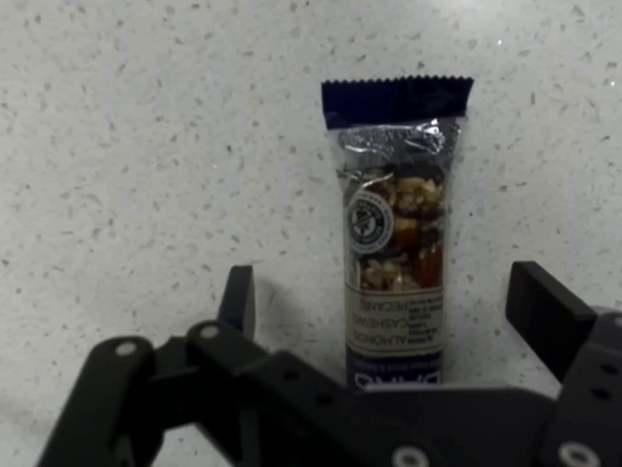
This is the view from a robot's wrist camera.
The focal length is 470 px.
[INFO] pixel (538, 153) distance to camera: 16.5 cm
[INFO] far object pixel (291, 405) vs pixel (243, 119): pixel (243, 119)
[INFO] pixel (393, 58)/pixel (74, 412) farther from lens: pixel (393, 58)
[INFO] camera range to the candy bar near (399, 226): 15.3 cm
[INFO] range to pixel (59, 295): 17.5 cm
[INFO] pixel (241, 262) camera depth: 17.3 cm
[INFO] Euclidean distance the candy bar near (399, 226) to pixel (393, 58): 5.5 cm
